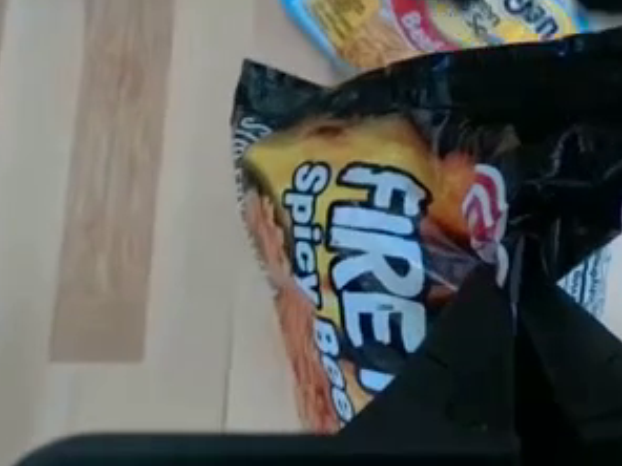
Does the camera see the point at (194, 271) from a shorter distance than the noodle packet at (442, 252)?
nope
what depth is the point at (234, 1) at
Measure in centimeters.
approximately 39 centimeters
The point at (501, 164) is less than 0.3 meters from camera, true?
yep
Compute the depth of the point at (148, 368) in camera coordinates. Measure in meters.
approximately 0.36 meters
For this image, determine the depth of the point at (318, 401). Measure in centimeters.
approximately 14 centimeters
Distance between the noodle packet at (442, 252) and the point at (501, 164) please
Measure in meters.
approximately 0.02 meters
